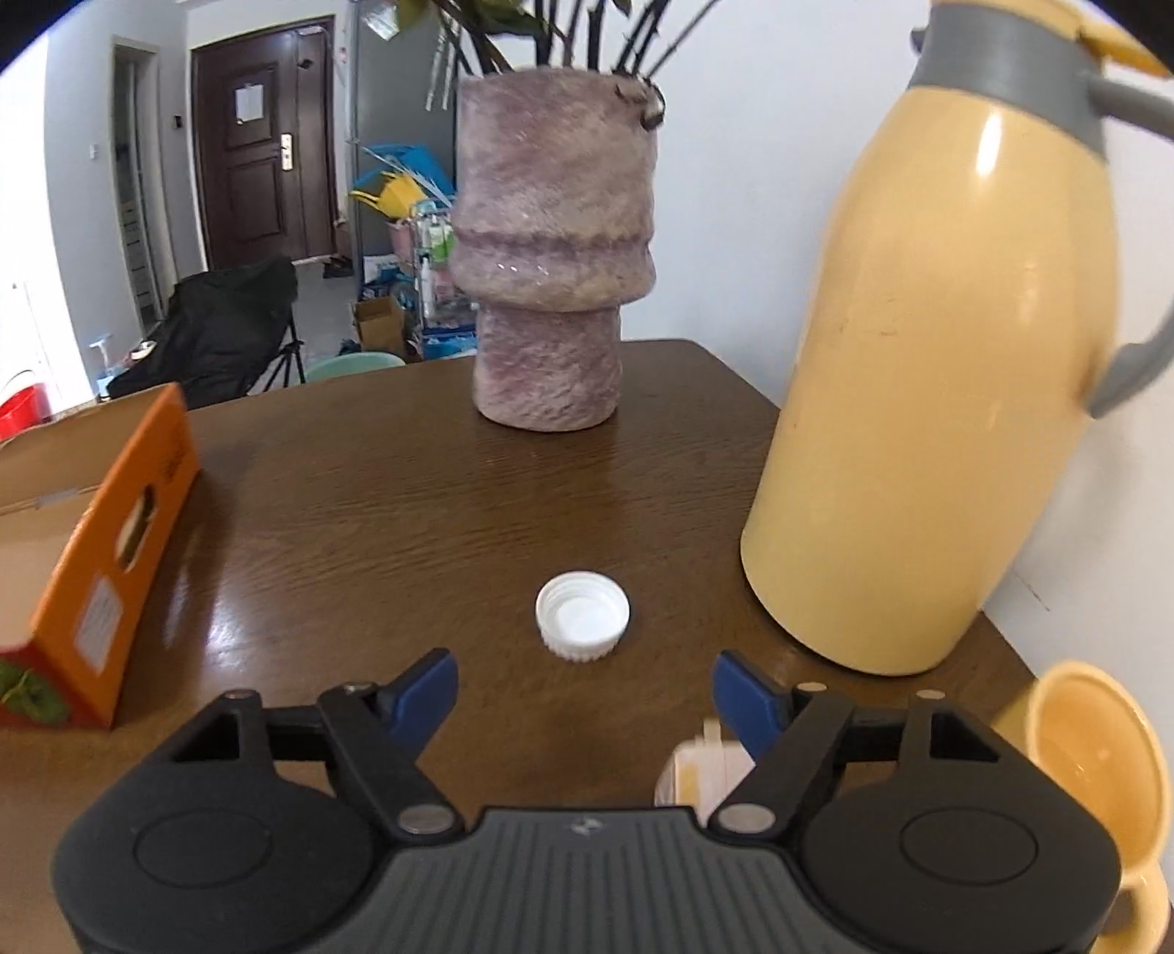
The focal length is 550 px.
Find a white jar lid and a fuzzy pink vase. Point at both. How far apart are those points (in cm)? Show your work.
White jar lid: pixel (580, 610), depth ≈ 24.0 cm
Fuzzy pink vase: pixel (556, 157), depth ≈ 24.0 cm
Offset in the image plane ≈ 23.3 cm
Depth offset = 24.0 − 24.0 = 0.0 cm
Total distance = √(offset in the image plane² + depth offset²) = √(23.3² + 0.0²) = 23.3 cm
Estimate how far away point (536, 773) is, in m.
0.195
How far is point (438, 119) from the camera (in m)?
2.029
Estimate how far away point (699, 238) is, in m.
0.591
